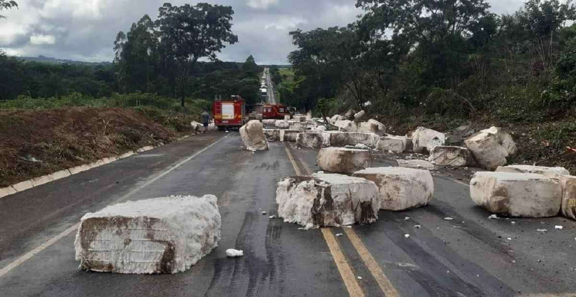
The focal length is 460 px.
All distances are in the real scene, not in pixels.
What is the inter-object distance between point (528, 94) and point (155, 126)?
20.3 m

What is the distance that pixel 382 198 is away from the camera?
758cm

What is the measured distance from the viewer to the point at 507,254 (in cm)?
540

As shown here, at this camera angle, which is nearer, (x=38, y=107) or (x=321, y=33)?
(x=38, y=107)

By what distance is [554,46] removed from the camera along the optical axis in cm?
2316

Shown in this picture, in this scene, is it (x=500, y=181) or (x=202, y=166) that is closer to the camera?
(x=500, y=181)

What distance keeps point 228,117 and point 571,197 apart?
31.2m

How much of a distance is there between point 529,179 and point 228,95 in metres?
68.5

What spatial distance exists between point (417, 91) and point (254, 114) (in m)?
26.6

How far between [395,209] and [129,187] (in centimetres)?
587

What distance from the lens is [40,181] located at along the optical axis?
11.3 metres

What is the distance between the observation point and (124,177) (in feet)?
39.5

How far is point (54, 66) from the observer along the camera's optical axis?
67.2m

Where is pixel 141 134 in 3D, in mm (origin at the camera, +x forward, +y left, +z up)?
(23031, 7255, 716)

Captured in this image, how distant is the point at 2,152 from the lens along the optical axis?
11477mm

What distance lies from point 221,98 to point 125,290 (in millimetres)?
36999

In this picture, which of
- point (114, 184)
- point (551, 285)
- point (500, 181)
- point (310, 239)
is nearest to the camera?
point (551, 285)

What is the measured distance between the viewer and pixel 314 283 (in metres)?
4.48

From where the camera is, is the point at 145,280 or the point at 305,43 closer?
the point at 145,280

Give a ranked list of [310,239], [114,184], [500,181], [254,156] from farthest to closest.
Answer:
[254,156]
[114,184]
[500,181]
[310,239]

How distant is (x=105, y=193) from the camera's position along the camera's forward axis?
9656 mm

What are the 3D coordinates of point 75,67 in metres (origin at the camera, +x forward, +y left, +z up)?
(73.00, 33.34, 12.74)

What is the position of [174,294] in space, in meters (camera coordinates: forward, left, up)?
(4.25, 1.04, -1.34)
